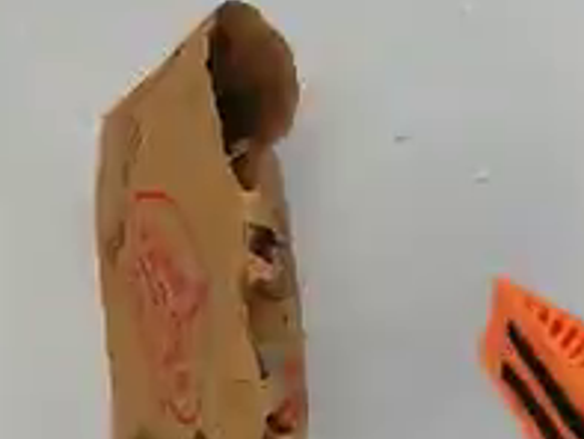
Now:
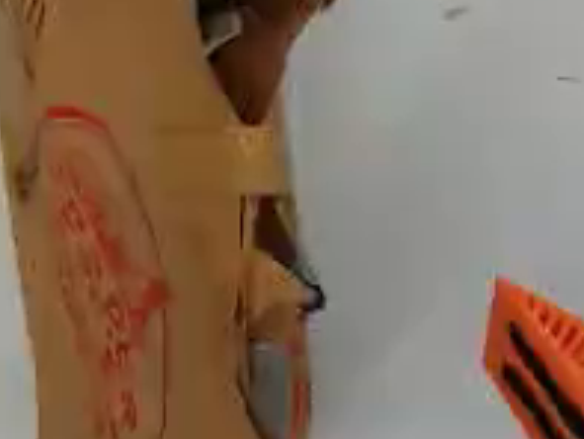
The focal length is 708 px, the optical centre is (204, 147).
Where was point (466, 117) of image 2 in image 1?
[416, 210]
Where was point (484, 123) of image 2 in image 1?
[429, 214]
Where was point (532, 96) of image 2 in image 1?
[461, 196]
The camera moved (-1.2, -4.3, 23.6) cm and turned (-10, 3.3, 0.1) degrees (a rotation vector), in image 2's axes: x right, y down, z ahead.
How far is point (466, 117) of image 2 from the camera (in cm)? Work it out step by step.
In image 1: (416, 210)
Lens distortion: small
With the camera's turn undone = (416, 210) rotated by (10, -3.3, -0.1) degrees = (372, 86)
Shift in x = 372 - 466 = -94 px
Pixels from centre = 372 - 204 = 168 px
Depth = (focal length * move right - pixels from centre * move ahead) / shift = (708 * (-1.2) - 168 * 23.6) / (-94) = (-849.6 - 3964.8) / (-94) = -4814.4 / (-94) = 51.2 cm
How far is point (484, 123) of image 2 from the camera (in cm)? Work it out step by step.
In image 1: (429, 214)
Lens distortion: small
With the camera's turn undone = (429, 214) rotated by (10, -3.3, -0.1) degrees = (385, 90)
Shift in x = 385 - 484 = -99 px
Pixels from centre = 385 - 204 = 181 px
Depth = (focal length * move right - pixels from centre * move ahead) / shift = (708 * (-1.2) - 181 * 23.6) / (-99) = (-849.6 - 4271.6) / (-99) = -5121.2 / (-99) = 51.7 cm
